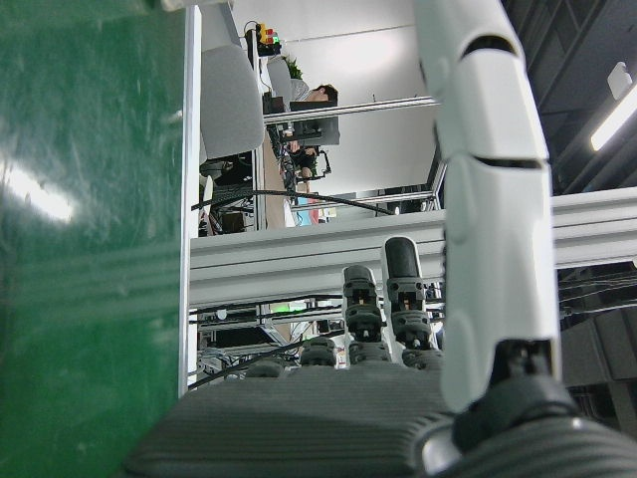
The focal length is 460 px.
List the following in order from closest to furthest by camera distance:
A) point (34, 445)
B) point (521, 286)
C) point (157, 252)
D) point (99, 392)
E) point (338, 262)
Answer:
point (521, 286) < point (34, 445) < point (99, 392) < point (157, 252) < point (338, 262)

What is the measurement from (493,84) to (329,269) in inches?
13.56

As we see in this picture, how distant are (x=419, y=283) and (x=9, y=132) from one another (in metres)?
0.183

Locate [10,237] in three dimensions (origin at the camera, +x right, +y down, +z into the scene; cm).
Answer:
(-8.0, -0.1, 11.9)

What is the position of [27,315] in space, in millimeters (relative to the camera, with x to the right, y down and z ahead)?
(-78, 20, 123)

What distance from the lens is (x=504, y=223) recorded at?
0.075 metres

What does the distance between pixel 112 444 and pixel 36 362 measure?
0.057 m

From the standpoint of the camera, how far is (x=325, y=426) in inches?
3.25

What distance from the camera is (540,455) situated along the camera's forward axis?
0.211 feet

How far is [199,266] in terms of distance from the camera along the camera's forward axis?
1.413ft

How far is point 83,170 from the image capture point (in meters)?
0.166

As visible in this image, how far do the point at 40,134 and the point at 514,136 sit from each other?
0.132m

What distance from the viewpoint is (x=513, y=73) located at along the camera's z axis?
0.085 meters

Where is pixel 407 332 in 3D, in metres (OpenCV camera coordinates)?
(0.039, 0.040, 0.207)

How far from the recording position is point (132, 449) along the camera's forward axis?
0.081 meters

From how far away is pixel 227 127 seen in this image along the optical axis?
5.965ft

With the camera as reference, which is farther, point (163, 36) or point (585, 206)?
point (585, 206)

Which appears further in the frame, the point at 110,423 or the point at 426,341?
the point at 426,341

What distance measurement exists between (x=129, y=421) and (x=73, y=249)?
0.252 ft

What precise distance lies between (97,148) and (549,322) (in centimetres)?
17.2

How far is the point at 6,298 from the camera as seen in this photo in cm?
11.6

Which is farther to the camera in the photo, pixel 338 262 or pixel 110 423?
pixel 338 262

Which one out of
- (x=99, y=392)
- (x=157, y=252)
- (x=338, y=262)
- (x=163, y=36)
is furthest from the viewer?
(x=338, y=262)
